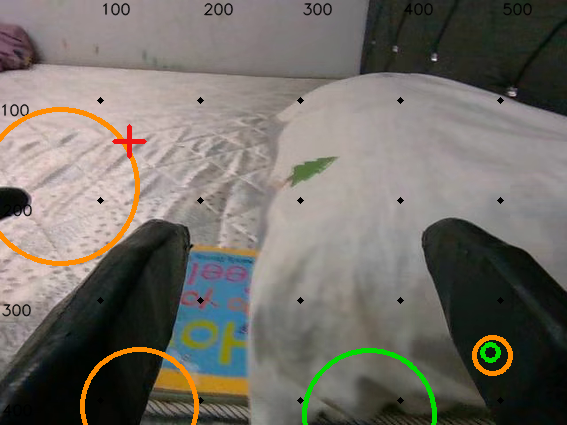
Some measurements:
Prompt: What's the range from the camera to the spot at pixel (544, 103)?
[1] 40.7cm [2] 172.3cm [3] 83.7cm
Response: 1

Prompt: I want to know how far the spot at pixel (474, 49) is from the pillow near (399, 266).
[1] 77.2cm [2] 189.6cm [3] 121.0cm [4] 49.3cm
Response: 4

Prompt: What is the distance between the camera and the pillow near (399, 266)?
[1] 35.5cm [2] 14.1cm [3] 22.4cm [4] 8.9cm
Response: 3

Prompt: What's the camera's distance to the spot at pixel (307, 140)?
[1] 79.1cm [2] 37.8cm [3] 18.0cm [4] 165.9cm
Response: 2

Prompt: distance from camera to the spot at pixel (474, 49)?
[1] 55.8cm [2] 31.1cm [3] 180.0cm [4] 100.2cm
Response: 1

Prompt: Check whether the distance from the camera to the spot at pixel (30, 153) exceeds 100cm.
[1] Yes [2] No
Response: 2

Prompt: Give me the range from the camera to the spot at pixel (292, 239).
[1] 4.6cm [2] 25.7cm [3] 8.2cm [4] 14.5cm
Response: 2

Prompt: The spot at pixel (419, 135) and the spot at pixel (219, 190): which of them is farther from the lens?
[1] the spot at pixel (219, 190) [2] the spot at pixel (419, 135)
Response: 1

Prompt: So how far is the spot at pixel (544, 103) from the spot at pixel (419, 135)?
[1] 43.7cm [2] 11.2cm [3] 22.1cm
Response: 3

